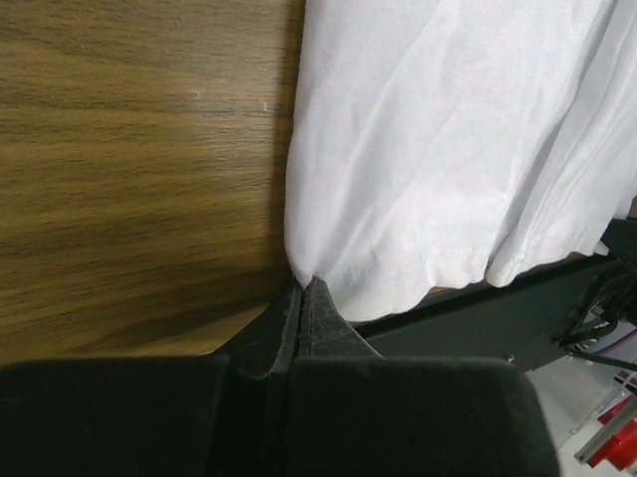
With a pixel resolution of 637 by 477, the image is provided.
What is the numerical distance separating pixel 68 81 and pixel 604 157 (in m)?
0.240

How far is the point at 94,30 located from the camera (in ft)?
0.261

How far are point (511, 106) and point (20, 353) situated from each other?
189 mm

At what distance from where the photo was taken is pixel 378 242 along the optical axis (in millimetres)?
153

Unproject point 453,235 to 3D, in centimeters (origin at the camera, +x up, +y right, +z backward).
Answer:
(0.4, 5.9, -17.4)

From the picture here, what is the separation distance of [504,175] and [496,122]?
27 mm

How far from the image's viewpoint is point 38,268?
101 mm

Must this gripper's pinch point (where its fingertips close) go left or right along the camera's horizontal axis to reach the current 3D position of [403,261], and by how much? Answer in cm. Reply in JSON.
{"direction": "right", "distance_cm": 4.0}

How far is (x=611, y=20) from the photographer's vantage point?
6.14 inches

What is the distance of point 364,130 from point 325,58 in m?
0.028

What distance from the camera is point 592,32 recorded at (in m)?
0.157

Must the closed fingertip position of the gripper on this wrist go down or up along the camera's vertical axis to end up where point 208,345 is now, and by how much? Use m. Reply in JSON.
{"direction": "down", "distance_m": 0.022}

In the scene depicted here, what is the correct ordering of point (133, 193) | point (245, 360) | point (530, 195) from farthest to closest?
point (530, 195) → point (133, 193) → point (245, 360)

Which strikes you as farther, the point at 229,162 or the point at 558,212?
the point at 558,212

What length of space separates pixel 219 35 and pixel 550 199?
17.7cm

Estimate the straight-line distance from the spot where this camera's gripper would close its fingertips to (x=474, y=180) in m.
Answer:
0.084

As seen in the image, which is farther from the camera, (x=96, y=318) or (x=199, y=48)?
(x=96, y=318)

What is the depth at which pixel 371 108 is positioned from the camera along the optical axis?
0.399 ft

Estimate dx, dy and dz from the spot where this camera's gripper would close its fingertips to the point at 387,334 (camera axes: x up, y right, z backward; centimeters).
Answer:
(-3.2, 4.1, -5.8)

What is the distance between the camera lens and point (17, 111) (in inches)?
3.18

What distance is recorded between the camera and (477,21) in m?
0.124

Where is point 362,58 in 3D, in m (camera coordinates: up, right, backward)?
(0.053, 0.012, -0.111)

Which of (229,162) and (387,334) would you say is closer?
(229,162)

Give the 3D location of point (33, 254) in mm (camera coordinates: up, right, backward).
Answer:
(-3, -74, -98)

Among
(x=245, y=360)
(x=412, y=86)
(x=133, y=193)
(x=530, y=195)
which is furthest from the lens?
(x=530, y=195)

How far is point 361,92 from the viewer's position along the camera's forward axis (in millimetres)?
117

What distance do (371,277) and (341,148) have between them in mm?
57
